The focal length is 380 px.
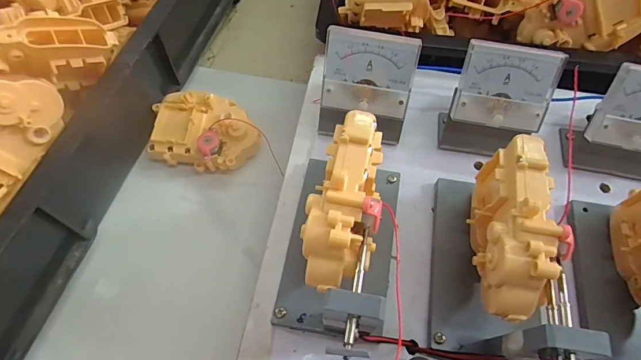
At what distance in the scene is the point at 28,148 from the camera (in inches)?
11.08

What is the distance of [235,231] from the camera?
0.34m

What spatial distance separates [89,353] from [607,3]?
1.618ft

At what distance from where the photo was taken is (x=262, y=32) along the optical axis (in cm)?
47.9

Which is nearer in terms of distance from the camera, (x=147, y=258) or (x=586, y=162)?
(x=586, y=162)

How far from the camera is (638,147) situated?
260 mm

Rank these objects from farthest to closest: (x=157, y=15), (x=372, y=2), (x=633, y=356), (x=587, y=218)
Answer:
(x=157, y=15) > (x=372, y=2) > (x=587, y=218) > (x=633, y=356)

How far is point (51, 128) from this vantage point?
0.28 m

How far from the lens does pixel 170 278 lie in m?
0.32

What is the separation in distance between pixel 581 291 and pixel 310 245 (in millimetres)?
189

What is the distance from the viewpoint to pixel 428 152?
30.1 centimetres

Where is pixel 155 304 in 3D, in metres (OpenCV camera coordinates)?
(-0.132, 0.101, 0.316)

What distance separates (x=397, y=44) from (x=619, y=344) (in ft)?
0.78

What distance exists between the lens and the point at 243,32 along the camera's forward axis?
1.569 ft

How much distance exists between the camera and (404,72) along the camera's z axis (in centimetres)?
26.4

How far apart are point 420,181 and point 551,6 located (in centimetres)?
18.8

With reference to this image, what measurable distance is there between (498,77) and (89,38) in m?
0.29

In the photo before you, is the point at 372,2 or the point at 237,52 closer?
the point at 372,2

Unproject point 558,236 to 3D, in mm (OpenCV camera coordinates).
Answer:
(118, 28, 180)

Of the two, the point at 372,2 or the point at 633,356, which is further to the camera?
the point at 372,2

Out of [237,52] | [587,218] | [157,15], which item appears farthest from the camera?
[237,52]

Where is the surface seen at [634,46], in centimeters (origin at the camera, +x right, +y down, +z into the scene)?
(28.0, -11.9, 32.1)

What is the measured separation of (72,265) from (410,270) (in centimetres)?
26.5
